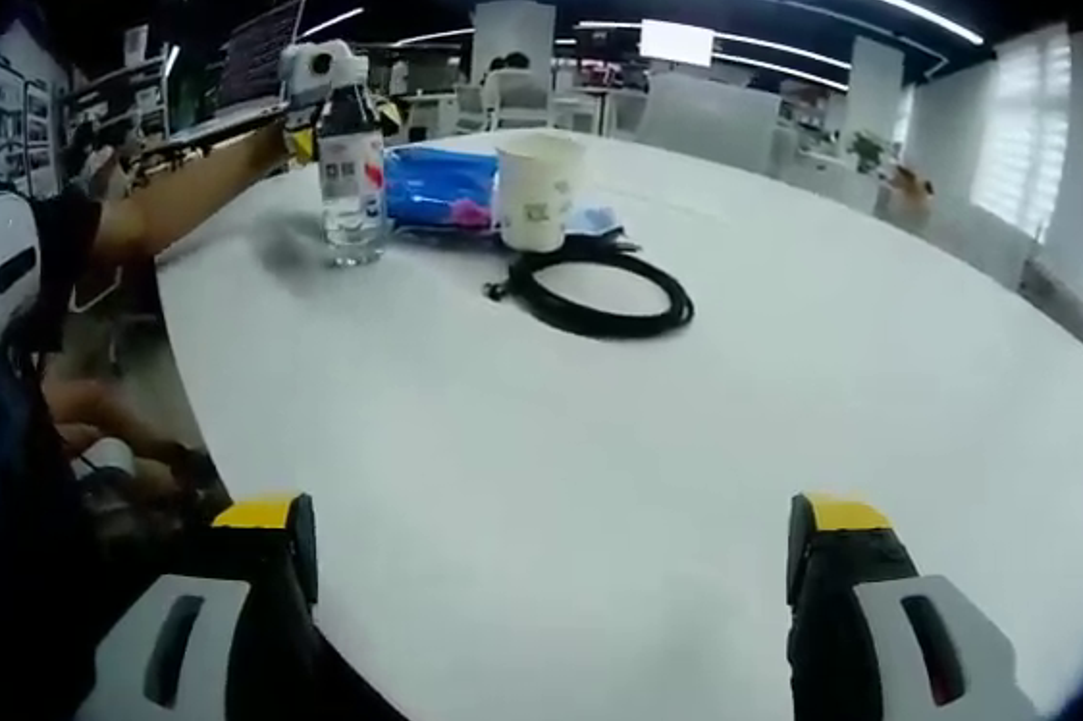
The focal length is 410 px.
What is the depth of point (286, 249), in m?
0.360
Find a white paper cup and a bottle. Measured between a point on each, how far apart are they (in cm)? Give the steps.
White paper cup: pixel (538, 162), depth ~ 27.6 cm
Bottle: pixel (345, 133), depth ~ 27.6 cm
Offset across the image ~ 15.8 cm
Depth offset = 27.6 - 27.6 = 0.0 cm
Total distance = sqrt(offset across the image**2 + depth offset**2) = sqrt(15.8**2 + 0.0**2) = 15.8 cm
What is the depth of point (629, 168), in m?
0.780
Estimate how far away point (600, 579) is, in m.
0.131
